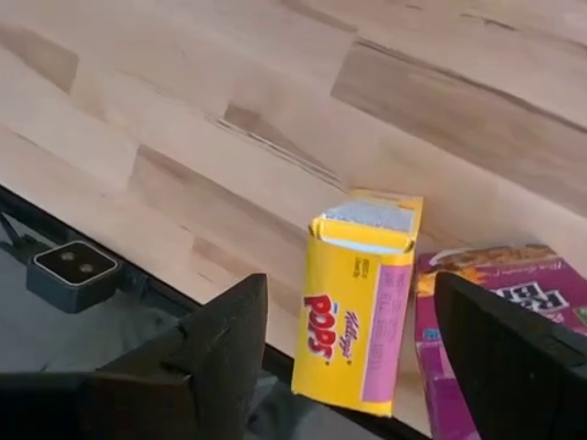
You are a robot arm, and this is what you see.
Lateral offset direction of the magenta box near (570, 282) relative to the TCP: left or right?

Relative to my fingers, the magenta box near (570, 282) is on my right.

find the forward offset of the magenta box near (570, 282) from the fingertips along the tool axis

The magenta box near (570, 282) lies ahead of the gripper tips, along the gripper axis, by 5.2 centimetres.

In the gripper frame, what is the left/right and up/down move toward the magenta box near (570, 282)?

To line the gripper up with the magenta box near (570, 282) in its own frame, it should move 9.7 centimetres to the right and 2.8 centimetres down.

